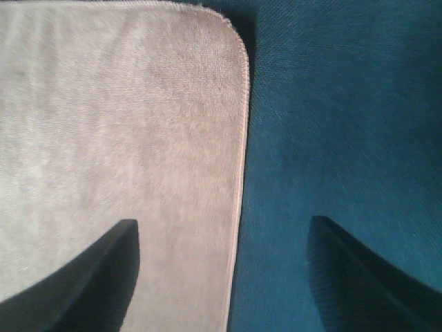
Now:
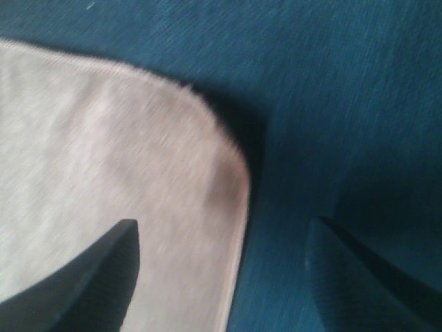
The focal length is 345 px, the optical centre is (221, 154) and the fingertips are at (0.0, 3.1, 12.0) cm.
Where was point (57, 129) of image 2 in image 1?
[104, 58]
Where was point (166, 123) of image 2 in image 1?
[187, 33]
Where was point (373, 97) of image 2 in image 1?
out of view
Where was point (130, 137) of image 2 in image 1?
[161, 51]
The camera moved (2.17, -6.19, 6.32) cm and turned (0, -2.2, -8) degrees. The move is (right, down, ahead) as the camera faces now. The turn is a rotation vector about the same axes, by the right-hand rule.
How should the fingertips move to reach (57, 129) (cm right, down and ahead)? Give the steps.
Same point in image 1: (104, 58)
Lens distortion: small
Corrected for the turn = (104, 58) rotated by (0, 2.2, 8) degrees = (133, 45)
Disparity in y = 45 - 129 = -84 px
Pixels from centre = 45 - 154 = -109 px
Depth = (focal length * move down - pixels from centre * move ahead) / disparity = (345 * (-6.19) - (-109) * 6.32) / (-84) = (-2135.55 - (-688.88)) / (-84) = -1446.67 / (-84) = 17.2 cm
Right of the camera = (x - centre x) * depth / focal length = (57 - 221) * 17.2 / 345 = -8.2 cm
Down from the camera = (y - centre y) * depth / focal length = (129 - 154) * 17.2 / 345 = -1.2 cm
Offset = (right, down, depth) - fingertips = (-8.2, -1.2, 17.2) - (0.0, 3.1, 12.0) = (-8.2, -4.3, 5.2) cm
Between the fingers? no
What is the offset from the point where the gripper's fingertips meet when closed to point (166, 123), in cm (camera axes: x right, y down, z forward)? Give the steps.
Same point in image 1: (187, 33)
Lens distortion: small
Corrected for the turn = (187, 33) rotated by (0, 2.2, 8) degrees = (217, 31)
Disparity in y = 31 - 123 = -92 px
Pixels from centre = 31 - 154 = -123 px
Depth = (focal length * move down - pixels from centre * move ahead) / disparity = (345 * (-6.19) - (-123) * 6.32) / (-92) = (-2135.55 - (-777.36)) / (-92) = -1358.19 / (-92) = 14.8 cm
Right of the camera = (x - centre x) * depth / focal length = (166 - 221) * 14.8 / 345 = -2.4 cm
Down from the camera = (y - centre y) * depth / focal length = (123 - 154) * 14.8 / 345 = -1.3 cm
Offset = (right, down, depth) - fingertips = (-2.4, -1.3, 14.8) - (0.0, 3.1, 12.0) = (-2.4, -4.4, 2.8) cm
Between the fingers? no
